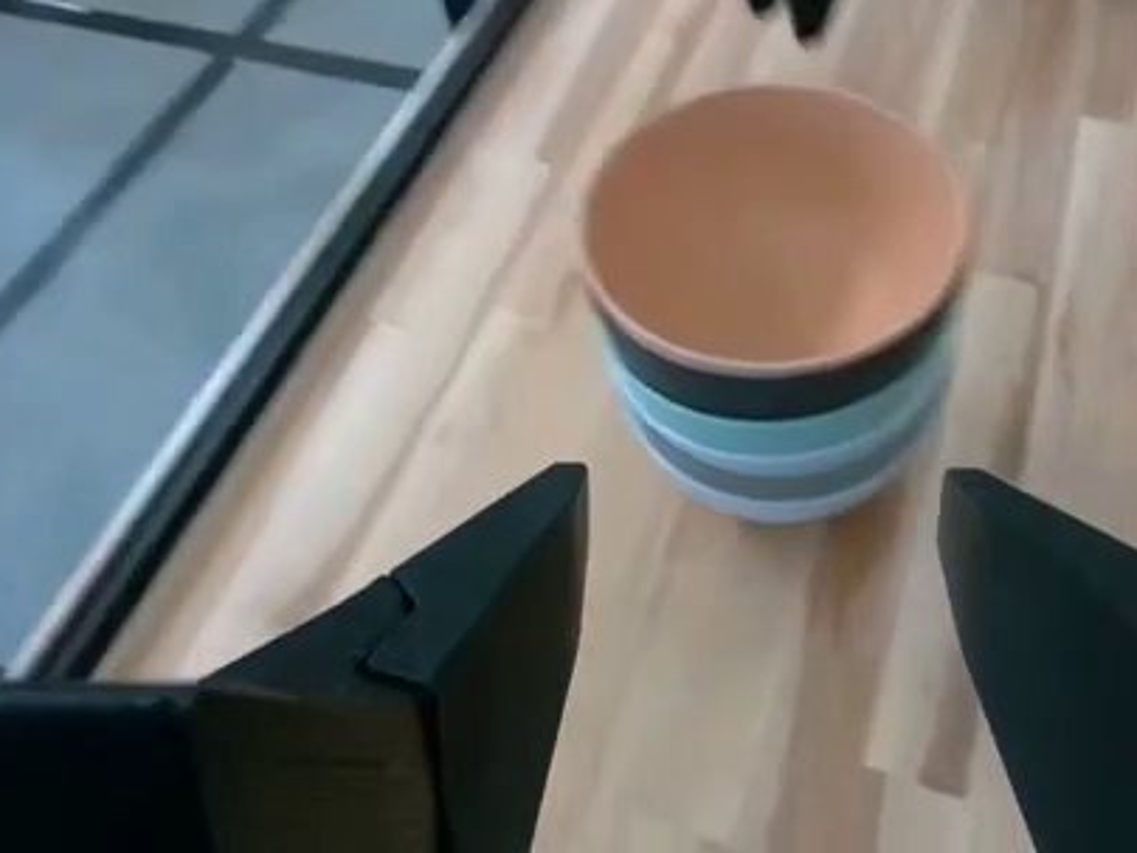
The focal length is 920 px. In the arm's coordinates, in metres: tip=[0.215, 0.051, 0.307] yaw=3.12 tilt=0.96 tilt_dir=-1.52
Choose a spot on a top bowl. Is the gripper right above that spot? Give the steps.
Top bowl: pixel (778, 209)
Spot straight below the gripper: (801, 844)
Gap right in the image ~ 0.005 m, after correcting for the viewing angle (in raw pixels, the point is left of the landing spot)
Gap up in the image ~ 0.218 m
Image right, in the arm's axes = (cos(yaw), sin(yaw)) = (cos(3.12), sin(3.12)) = (-1.000, 0.022)
Image up, in the arm's axes = (-sin(yaw), cos(yaw)) = (-0.022, -1.000)
Move = gap right * image right + gap up * image up = 0.005 * (-1.000, 0.022) + 0.218 * (-0.022, -1.000) = (-0.010, -0.218) m
New position = tip + move = (0.215, 0.051) + (-0.010, -0.218) = (0.205, -0.167) m
Length of the move = sqrt((-0.010)**2 + (-0.218)**2) = 0.218 m
Lined up (within 0.02 m)? 0.218 >= 0.02, so no
